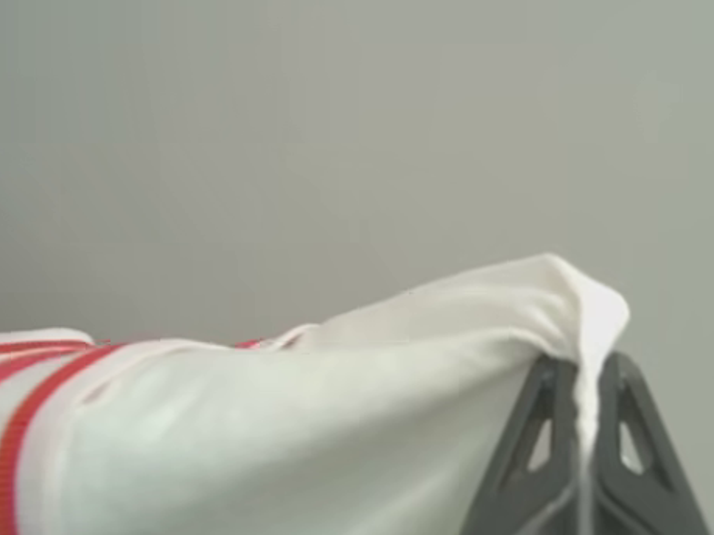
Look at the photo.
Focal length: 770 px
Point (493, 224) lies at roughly 27.3 cm from the camera.
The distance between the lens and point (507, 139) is 27.1 cm.
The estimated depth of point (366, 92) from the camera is 28.5 cm.
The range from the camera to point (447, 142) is 28.0 cm.
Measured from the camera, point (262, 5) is 29.0 cm away.
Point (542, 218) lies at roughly 26.8 cm from the camera.
